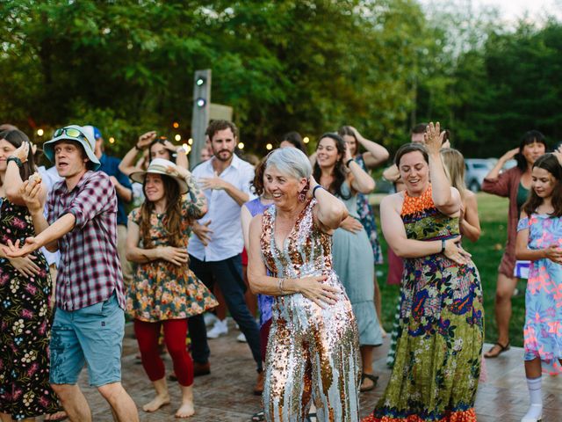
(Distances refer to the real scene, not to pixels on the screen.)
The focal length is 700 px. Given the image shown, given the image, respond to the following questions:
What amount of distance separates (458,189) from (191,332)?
282cm

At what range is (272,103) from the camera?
51.3ft

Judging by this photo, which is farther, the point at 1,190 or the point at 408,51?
the point at 408,51

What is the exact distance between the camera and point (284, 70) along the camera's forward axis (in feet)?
56.2

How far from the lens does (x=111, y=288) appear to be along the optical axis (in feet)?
14.0

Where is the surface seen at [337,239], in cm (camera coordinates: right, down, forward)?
(49, 24, 604)

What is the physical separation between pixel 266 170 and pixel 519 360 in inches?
173

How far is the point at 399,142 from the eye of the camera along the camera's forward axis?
3972 centimetres

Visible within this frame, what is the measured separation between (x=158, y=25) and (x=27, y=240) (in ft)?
27.9

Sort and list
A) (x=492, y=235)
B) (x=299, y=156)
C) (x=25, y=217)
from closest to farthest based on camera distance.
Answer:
1. (x=299, y=156)
2. (x=25, y=217)
3. (x=492, y=235)

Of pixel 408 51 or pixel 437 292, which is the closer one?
pixel 437 292

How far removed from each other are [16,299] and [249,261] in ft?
5.73

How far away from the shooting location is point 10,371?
4652mm

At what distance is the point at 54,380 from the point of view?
4352 mm

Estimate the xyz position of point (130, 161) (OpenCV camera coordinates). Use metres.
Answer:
(-1.56, -0.51, 7.28)

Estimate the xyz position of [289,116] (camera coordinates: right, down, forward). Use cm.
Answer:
(22, -247, 1842)

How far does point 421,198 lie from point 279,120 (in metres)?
13.7

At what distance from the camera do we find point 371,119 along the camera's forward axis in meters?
22.0

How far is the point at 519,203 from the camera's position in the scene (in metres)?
6.93

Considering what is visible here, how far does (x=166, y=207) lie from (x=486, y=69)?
51.8 metres

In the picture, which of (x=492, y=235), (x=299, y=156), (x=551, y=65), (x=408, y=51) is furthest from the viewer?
(x=551, y=65)

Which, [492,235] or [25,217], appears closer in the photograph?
[25,217]

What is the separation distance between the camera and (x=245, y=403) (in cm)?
580
